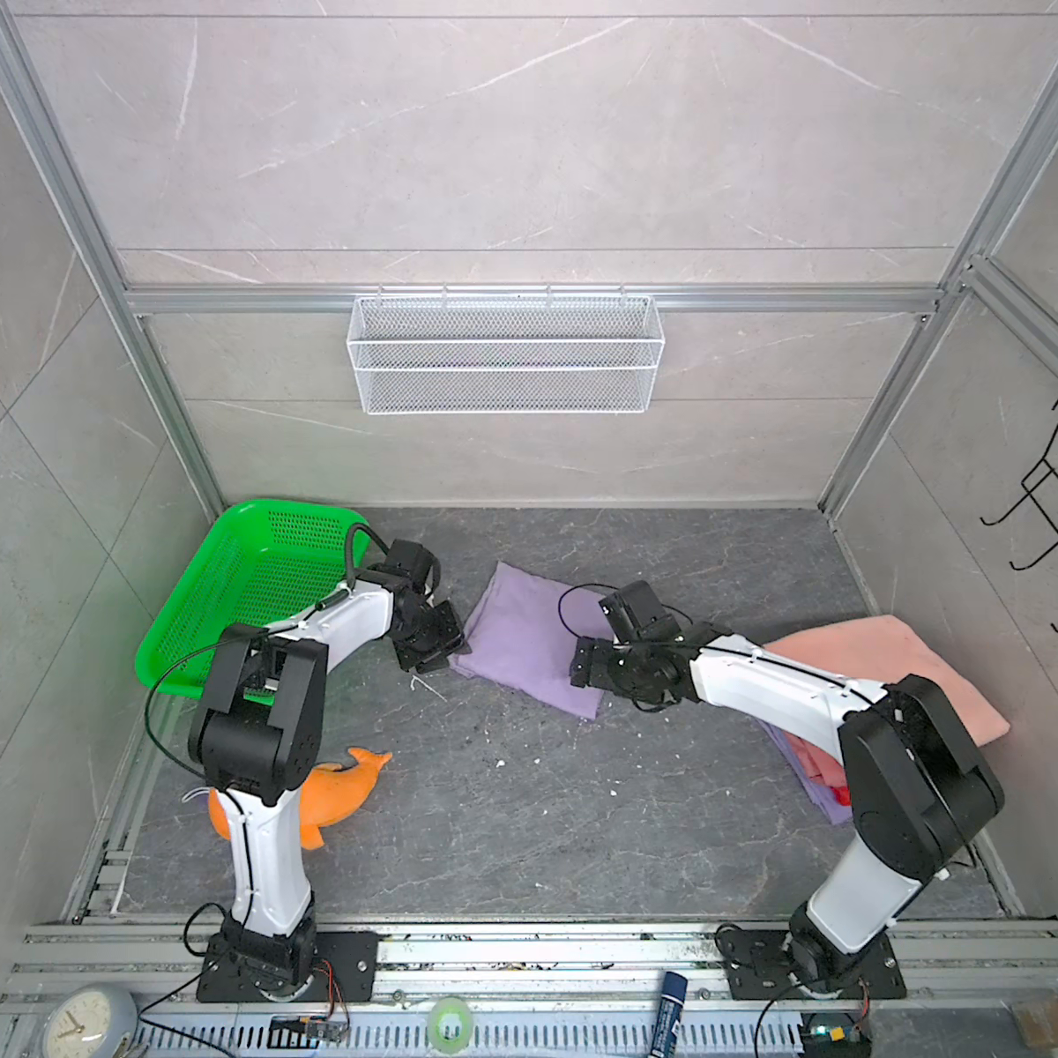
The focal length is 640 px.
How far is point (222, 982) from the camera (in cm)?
73.6
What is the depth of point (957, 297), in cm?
91.7
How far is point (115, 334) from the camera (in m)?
0.948
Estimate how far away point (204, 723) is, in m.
0.538
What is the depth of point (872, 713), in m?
0.504
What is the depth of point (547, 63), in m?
0.727
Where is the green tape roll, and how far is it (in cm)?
(447, 1005), 72.3 cm
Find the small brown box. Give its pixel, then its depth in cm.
(1045, 1022), 67.7 cm
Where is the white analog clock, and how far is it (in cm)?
(90, 1020), 68.4 cm
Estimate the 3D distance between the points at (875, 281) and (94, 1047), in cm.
135.5
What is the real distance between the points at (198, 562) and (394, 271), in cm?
54.3
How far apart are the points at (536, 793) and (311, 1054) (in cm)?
38.6
